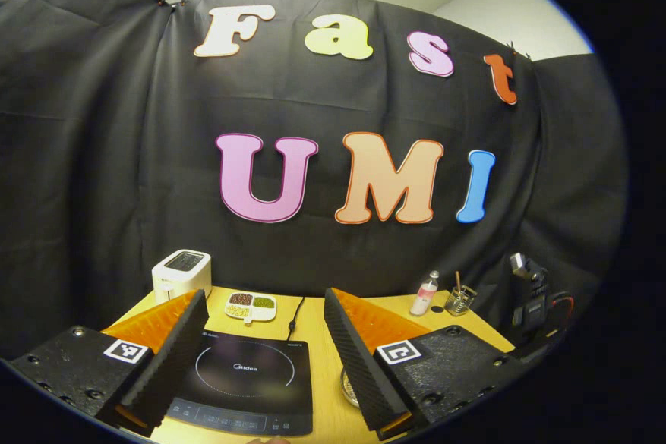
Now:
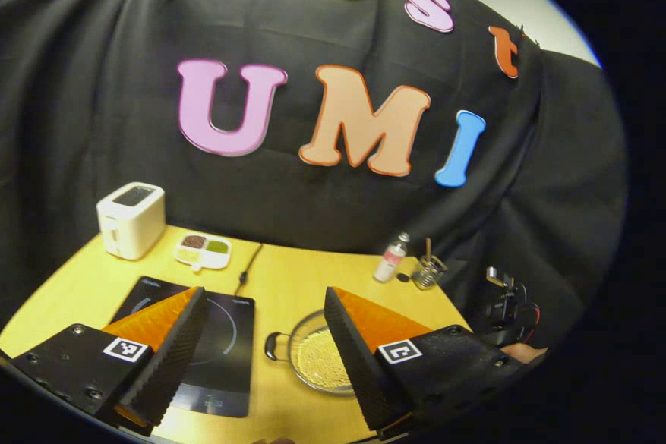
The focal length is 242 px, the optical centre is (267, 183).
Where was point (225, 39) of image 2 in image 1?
[257, 111]
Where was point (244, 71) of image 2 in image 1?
[279, 144]
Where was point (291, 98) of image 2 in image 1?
[323, 165]
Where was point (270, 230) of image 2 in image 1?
[311, 284]
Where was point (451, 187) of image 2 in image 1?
[472, 222]
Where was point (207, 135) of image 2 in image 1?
[249, 205]
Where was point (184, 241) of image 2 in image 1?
[231, 299]
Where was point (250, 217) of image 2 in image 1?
[293, 275]
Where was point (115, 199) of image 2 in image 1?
[166, 264]
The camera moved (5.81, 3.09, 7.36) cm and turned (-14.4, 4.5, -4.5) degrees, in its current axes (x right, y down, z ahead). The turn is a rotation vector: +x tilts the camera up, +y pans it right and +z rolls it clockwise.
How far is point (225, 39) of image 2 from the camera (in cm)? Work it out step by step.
In image 1: (257, 111)
Lens distortion: too large to triangulate
Depth ~ 55.8 cm
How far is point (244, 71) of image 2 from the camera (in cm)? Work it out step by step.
In image 1: (279, 144)
Lens distortion: too large to triangulate
Depth ~ 58.4 cm
